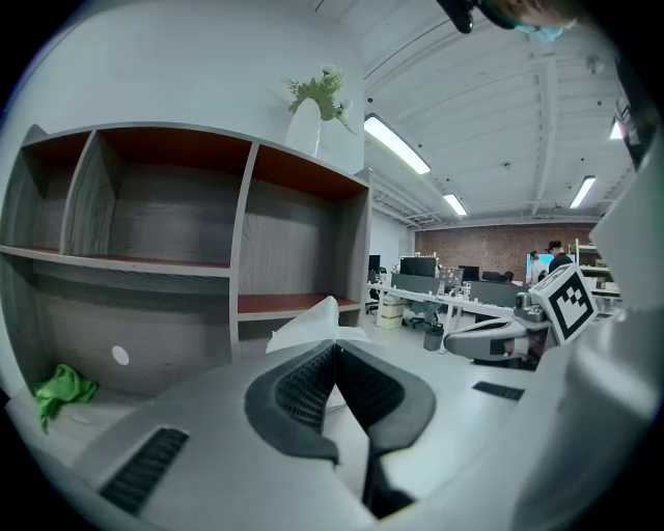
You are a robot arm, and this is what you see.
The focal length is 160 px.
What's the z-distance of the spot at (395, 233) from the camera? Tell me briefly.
Estimated at 4.43 m.
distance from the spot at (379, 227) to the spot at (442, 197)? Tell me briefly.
Straight line: 1.73 m.
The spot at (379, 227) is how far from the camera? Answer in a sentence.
Its depth is about 4.06 m.
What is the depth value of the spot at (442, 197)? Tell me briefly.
2.80 m, roughly.
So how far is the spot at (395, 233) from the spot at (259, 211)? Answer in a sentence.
I'd say 4.67 m.
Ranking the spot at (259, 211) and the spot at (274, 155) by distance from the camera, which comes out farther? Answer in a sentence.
The spot at (259, 211), it's more distant.
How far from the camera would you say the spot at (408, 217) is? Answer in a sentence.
I'd estimate 4.16 m.
